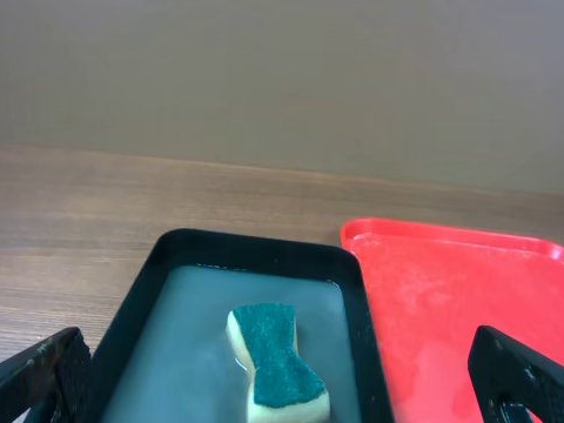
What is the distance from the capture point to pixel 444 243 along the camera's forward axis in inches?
18.77

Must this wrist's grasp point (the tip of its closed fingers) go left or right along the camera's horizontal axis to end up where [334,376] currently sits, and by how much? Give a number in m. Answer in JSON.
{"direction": "right", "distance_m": 0.041}

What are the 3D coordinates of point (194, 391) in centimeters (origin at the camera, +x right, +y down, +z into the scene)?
(-6.1, 12.5, 26.2)

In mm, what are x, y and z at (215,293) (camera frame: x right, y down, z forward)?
(-61, 75, 349)

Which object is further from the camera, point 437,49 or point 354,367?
point 437,49

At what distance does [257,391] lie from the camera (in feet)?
0.792

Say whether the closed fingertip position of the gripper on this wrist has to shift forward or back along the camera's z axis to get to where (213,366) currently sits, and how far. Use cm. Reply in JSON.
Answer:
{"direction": "forward", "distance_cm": 18.8}

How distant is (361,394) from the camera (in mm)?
271

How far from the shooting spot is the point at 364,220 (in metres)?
0.476

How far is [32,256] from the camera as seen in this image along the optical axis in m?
0.368

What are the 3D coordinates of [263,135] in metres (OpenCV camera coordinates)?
(-0.029, -0.120, 0.607)

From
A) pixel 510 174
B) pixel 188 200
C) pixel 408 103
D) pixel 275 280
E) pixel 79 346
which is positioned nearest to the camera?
pixel 79 346

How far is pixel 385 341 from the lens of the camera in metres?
0.325

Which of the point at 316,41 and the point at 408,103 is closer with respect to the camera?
the point at 316,41

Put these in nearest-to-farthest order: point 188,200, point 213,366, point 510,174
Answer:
point 213,366 < point 188,200 < point 510,174

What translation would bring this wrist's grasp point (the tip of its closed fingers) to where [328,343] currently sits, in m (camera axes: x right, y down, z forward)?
(0.040, 0.075, 0.219)

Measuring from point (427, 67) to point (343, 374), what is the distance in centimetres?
46.1

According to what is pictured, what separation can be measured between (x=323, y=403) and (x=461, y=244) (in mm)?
318

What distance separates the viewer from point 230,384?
27.1 cm

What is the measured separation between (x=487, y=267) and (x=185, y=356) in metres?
0.350

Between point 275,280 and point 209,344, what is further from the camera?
point 275,280

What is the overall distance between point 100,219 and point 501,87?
594 millimetres

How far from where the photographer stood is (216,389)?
0.873ft

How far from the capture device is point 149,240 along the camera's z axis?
41.5 cm

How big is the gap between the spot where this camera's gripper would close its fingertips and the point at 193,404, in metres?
0.195

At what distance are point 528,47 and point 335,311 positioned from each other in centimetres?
49.2

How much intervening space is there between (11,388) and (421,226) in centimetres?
46.9
